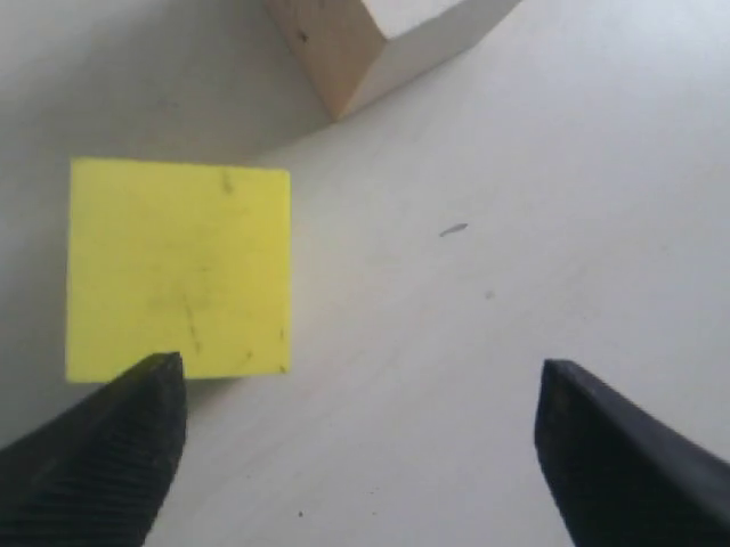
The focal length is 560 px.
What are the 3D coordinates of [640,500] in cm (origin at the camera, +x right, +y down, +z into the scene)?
(4.0, 3.7, 8.2)

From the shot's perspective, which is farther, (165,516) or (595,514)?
(165,516)

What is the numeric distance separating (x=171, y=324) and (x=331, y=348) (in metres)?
0.08

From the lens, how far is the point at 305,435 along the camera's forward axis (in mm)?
225

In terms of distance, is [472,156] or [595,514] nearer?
[595,514]

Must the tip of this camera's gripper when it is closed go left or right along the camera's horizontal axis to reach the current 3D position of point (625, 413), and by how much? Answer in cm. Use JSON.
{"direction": "right", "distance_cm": 4.2}

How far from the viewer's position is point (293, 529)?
0.729ft

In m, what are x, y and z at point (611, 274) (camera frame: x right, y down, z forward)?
(0.114, 0.012, 0.260)

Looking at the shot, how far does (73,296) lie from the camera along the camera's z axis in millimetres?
155

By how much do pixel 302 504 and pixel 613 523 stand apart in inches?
6.24

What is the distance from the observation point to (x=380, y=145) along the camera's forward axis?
0.24 m

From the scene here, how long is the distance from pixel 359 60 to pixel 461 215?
93 millimetres

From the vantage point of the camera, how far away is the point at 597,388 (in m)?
0.10

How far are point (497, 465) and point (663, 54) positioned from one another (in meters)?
0.21

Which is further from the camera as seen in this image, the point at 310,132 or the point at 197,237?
the point at 310,132

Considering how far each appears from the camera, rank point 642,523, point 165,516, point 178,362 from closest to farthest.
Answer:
point 642,523 < point 178,362 < point 165,516

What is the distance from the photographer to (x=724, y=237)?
0.27 m

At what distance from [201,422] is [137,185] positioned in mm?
102

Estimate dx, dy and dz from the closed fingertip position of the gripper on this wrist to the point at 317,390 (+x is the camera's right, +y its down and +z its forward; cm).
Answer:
(-2.0, 2.6, 10.8)

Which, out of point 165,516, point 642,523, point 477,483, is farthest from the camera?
point 477,483

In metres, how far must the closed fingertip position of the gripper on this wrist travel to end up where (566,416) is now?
0.04

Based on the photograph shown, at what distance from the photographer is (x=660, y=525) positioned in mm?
76

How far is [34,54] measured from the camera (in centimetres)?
21.1

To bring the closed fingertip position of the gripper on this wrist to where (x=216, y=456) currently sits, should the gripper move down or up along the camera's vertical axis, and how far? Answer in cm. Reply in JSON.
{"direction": "down", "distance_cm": 4.8}

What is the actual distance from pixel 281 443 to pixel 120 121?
0.459 ft

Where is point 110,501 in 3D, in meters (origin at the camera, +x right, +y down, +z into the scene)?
(-0.039, 0.039, 0.088)

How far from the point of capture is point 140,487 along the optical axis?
0.10 m
